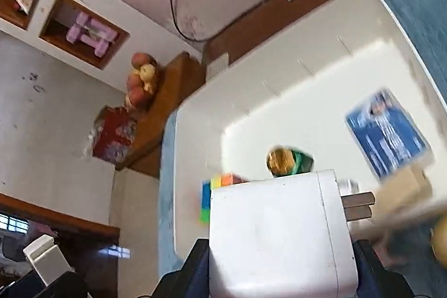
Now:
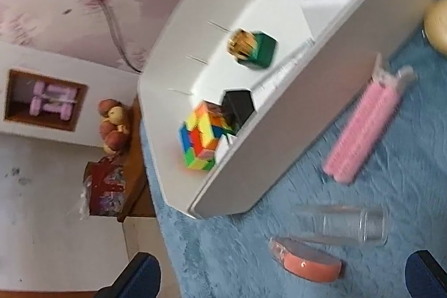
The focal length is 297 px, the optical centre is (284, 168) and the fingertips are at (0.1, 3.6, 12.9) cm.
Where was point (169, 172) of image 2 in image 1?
[184, 223]
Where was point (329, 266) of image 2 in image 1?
out of view
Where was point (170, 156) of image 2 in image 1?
[189, 206]
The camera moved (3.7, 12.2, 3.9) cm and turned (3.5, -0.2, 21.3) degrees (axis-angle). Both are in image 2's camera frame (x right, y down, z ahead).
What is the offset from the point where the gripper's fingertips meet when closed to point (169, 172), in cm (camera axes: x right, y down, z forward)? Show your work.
Same point in image 1: (184, 223)
Lens distortion: small
Without the rotation = (184, 223) rotated by (-3.5, 0.2, -21.3) degrees = (214, 275)
Parallax in y = 275 - 172 = 103 px
Pixels from centre = 275 - 168 = 107 px
Depth = (focal length * move down - pixels from centre * move ahead) / parallax = (297 * 12.2 - 107 * 3.9) / 103 = (3623.4 - 417.3) / 103 = 3206.1 / 103 = 31.1 cm
Right of the camera ≈ -12.8 cm
Down from the camera ≈ 0.5 cm
Offset = (right, down, depth) - fingertips = (-12.8, 0.5, 31.1) - (0.1, 3.6, 12.9) = (-12.9, -3.1, 18.2) cm
Would the fingertips close on that exact spot? no
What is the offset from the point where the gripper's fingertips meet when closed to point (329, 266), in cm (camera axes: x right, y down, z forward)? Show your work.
Same point in image 1: out of view, so can't triangulate
Depth by eye ≈ 21.1 cm
Right of the camera ≈ 3.4 cm
Down from the camera ≈ 7.2 cm
Offset = (right, down, depth) - fingertips = (3.4, 7.2, 21.1) - (0.1, 3.6, 12.9) = (3.3, 3.6, 8.2) cm
Would the fingertips close on that exact spot? no
